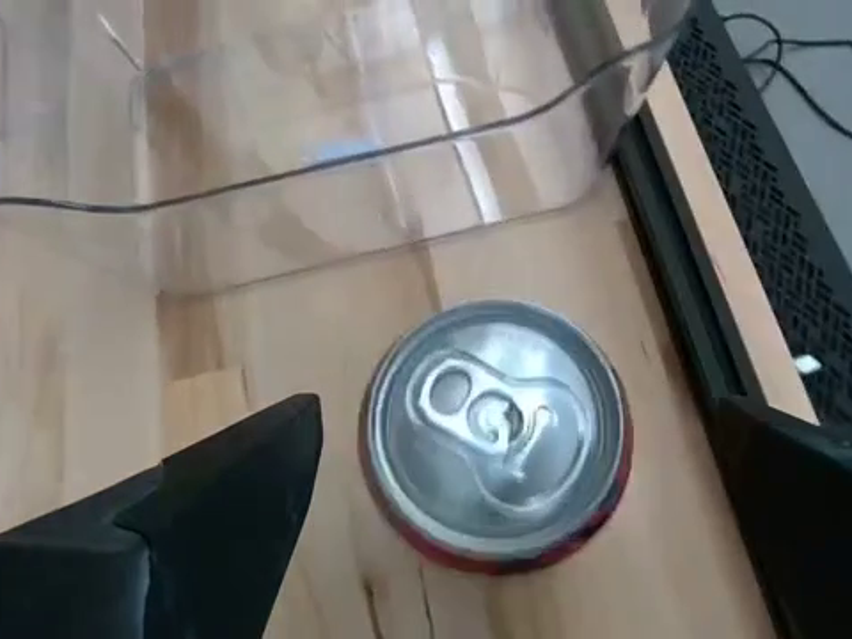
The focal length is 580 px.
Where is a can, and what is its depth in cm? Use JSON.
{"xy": [497, 437], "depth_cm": 12.0}
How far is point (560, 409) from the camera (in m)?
0.12
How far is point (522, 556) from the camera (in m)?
0.11
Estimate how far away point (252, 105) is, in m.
0.30
